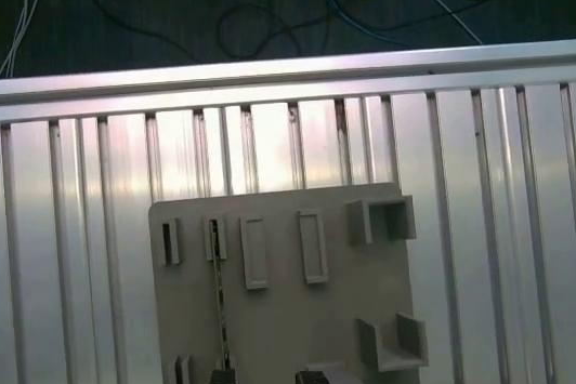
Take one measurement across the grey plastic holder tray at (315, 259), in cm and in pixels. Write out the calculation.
Physical span ≈ 20.3 cm
Edge pixels: (160, 336), (411, 314)
Span in the image = √((411 - 160)² + (336 - 314)²) = 252 px
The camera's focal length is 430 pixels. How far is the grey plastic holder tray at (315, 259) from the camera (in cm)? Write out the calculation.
Distance = focal length × physical span / span in the image = 430 × 20.3 / 252 = 34.6 cm
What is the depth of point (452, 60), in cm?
36.3
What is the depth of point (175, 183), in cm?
35.4
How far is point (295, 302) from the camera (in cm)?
34.4
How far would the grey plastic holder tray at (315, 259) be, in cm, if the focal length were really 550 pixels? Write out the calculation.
Distance = focal length × physical span / span in the image = 550 × 20.3 / 252 = 44.3 cm
